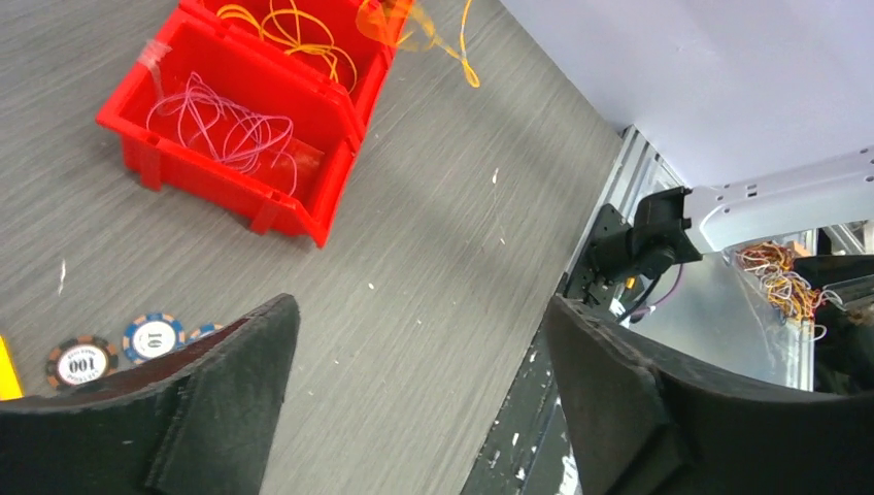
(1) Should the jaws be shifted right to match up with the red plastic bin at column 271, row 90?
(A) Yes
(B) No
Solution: (B) No
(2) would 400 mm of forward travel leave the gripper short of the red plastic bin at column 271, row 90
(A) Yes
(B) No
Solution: (B) No
